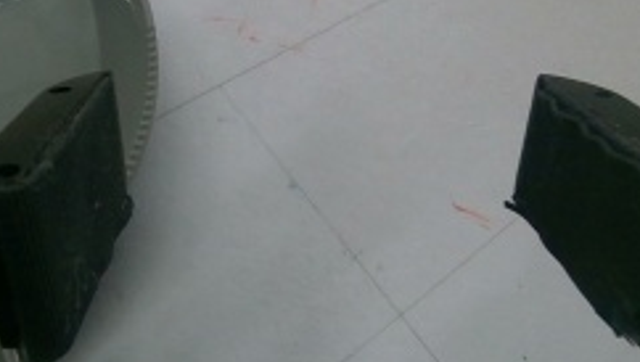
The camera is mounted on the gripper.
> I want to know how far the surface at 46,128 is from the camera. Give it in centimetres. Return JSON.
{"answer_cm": 8.4}
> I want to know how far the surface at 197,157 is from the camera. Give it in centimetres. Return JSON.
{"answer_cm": 17.5}
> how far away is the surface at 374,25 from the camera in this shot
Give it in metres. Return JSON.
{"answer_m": 0.211}
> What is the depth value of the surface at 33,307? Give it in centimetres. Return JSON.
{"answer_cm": 7.6}
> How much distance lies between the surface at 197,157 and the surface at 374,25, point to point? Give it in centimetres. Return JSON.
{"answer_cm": 8.4}
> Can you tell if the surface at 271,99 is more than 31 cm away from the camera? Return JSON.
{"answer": false}
